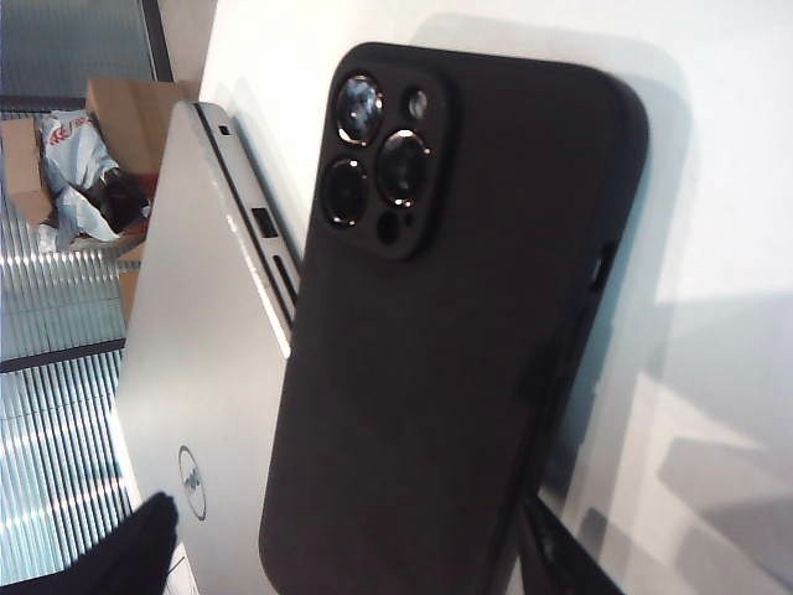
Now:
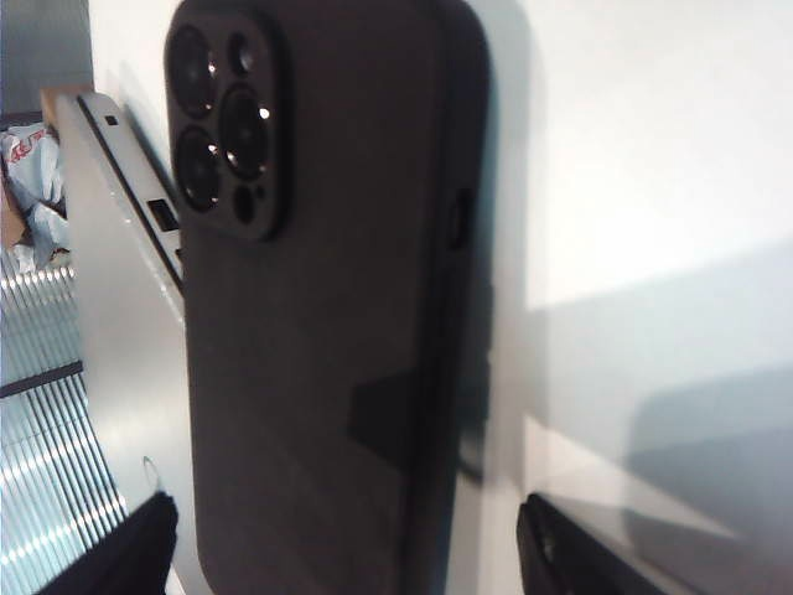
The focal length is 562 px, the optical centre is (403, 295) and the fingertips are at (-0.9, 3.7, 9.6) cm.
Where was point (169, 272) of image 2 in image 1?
[266, 274]
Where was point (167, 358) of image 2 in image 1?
[245, 352]
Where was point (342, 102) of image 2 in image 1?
[509, 158]
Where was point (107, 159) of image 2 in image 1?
[219, 165]
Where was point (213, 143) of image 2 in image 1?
[366, 172]
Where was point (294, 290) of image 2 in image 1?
[423, 307]
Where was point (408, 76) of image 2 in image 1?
[581, 147]
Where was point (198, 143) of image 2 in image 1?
[349, 170]
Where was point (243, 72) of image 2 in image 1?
[411, 118]
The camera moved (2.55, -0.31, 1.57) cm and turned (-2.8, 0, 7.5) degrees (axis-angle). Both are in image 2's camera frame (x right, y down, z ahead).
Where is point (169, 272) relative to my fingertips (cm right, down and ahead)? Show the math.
Same point in image 1: (266, 274)
Lens distortion: small
Without the rotation = (266, 274) rotated by (2.8, 0, -7.5) degrees = (262, 265)
Disparity in x = 262 − 169 = 93 px
Pixels from centre = 262 − 403 = -141 px
Depth = (focal length × move right − pixels from centre × move ahead) / disparity = (562 × 2.55 − (-141) × 1.57) / 93 = (1433.1 − (-221.37)) / 93 = 1654.47 / 93 = 17.8 cm
Right of the camera = (x − centre x) × depth / focal length = (169 − 403) × 17.8 / 562 = -7.4 cm
Down from the camera = (y − centre y) × depth / focal length = (272 − 295) × 17.8 / 562 = -0.7 cm
From the fingertips = (right, down, depth) − fingertips = (-7.4, -0.7, 17.8) − (-0.9, 3.7, 9.6) = (-6.5, -4.4, 8.2) cm
Between the fingers? no
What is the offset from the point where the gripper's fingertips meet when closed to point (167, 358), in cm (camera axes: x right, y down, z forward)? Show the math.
Same point in image 1: (245, 352)
Lens distortion: small
Without the rotation = (245, 352) rotated by (2.8, 0, -7.5) degrees = (253, 344)
Disparity in x = 253 − 167 = 86 px
Pixels from centre = 253 − 403 = -150 px
Depth = (focal length × move right − pixels from centre × move ahead) / disparity = (562 × 2.55 − (-150) × 1.57) / 86 = (1433.1 − (-235.5)) / 86 = 1668.6 / 86 = 19.4 cm
Right of the camera = (x − centre x) × depth / focal length = (167 − 403) × 19.4 / 562 = -8.1 cm
Down from the camera = (y − centre y) × depth / focal length = (358 − 295) × 19.4 / 562 = 2.2 cm
From the fingertips = (right, down, depth) − fingertips = (-8.1, 2.2, 19.4) − (-0.9, 3.7, 9.6) = (-7.2, -1.5, 9.8) cm
Between the fingers? no
